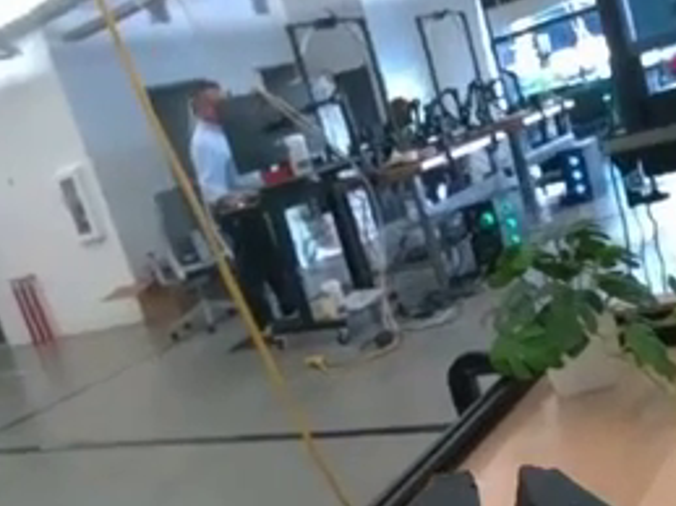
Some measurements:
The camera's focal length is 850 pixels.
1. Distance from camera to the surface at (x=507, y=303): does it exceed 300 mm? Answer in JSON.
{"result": true}
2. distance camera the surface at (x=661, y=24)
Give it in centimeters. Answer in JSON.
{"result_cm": 113.2}
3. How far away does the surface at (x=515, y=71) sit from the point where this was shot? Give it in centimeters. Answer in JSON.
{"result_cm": 486.5}
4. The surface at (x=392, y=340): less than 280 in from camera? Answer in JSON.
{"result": true}
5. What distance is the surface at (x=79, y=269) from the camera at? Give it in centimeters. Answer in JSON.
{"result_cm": 569.6}
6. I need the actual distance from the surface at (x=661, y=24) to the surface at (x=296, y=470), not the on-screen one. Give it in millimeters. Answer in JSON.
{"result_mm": 2159}
